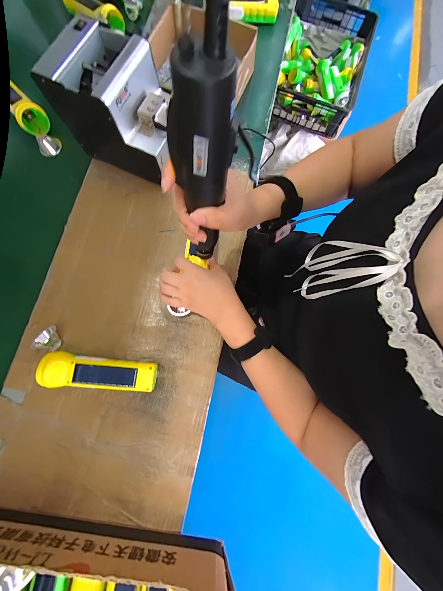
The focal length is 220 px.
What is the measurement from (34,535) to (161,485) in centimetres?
16.3

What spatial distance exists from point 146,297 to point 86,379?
0.157m

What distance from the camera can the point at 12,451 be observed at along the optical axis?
0.341m

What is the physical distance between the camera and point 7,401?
0.351 meters

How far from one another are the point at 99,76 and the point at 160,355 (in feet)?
1.462

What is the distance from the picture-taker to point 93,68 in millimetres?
323

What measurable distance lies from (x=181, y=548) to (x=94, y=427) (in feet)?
0.680

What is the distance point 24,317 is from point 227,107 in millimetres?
1147

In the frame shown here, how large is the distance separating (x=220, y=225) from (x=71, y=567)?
1.399ft

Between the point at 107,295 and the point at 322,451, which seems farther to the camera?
the point at 107,295

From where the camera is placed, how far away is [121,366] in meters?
0.330

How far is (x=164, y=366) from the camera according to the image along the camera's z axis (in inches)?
14.37

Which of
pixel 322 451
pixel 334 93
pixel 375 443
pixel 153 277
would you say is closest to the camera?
pixel 375 443

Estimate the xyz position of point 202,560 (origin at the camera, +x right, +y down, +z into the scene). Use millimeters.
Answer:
(-25, 346, 281)

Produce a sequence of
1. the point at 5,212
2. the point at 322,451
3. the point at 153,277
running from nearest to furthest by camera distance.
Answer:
the point at 322,451 < the point at 153,277 < the point at 5,212

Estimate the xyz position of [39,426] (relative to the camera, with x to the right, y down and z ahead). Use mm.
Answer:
(-294, 211, 347)

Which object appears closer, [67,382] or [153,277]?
[67,382]

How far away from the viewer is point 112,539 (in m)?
0.292

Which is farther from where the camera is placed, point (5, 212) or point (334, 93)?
point (334, 93)

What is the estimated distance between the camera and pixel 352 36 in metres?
1.029

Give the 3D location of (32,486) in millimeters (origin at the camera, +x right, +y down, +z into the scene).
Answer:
(-293, 295, 333)

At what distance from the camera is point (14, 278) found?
0.870 metres

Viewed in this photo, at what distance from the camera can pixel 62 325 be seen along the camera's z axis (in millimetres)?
376
